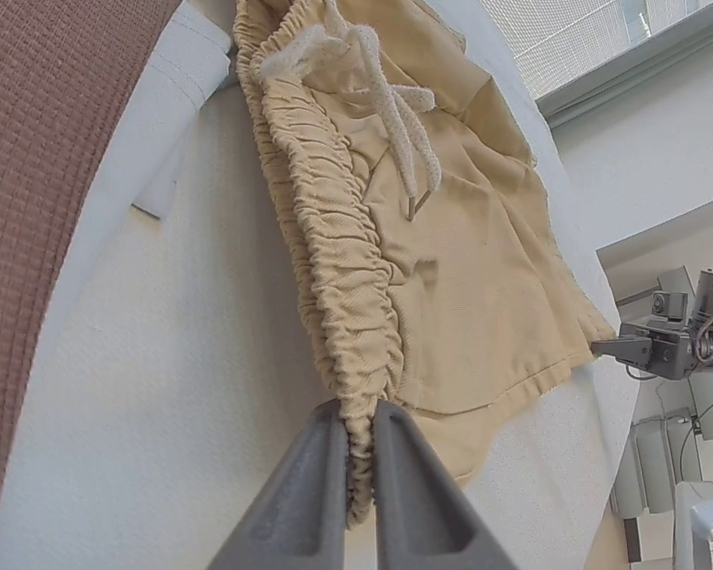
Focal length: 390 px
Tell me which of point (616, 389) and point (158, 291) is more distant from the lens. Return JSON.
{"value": "point (616, 389)"}
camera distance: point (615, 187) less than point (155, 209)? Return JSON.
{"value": false}
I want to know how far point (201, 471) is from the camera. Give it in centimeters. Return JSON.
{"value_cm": 9.6}
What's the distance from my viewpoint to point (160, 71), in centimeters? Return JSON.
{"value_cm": 9.5}
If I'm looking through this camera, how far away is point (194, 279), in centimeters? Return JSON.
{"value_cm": 11.1}
